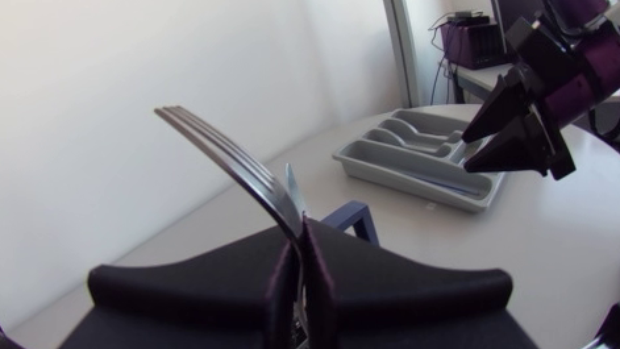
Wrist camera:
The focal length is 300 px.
I want to know how far pixel column 406, row 16 is from pixel column 499, row 104. (Unit: inches) Answer: 27.3
Which one is farther, camera-wise: pixel column 406, row 16 or pixel column 109, row 167? Answer: pixel column 406, row 16
distance from camera to pixel column 120, row 200? (Unit: inches) Answer: 23.1
Is pixel column 184, row 198 nearer the camera than pixel column 499, row 104, or is it the reverse? Answer: pixel column 499, row 104
